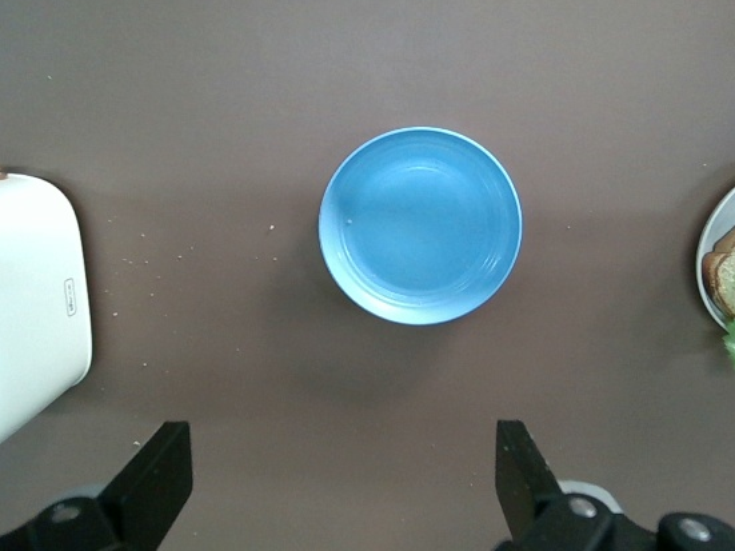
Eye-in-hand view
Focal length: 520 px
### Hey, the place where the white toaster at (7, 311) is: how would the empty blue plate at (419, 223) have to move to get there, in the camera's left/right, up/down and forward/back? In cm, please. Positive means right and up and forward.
(-34.7, -7.5, -10.3)

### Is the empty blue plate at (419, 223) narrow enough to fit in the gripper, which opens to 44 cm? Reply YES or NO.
YES.

